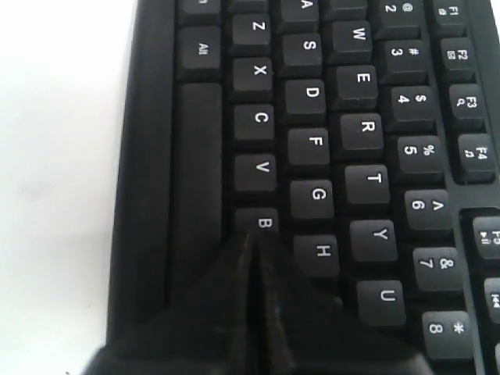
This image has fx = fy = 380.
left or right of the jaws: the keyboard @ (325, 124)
right
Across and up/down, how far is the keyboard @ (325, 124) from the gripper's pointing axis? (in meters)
right 0.027 m; up 0.040 m
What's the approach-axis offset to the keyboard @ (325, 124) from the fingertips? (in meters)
approximately 0.038 m
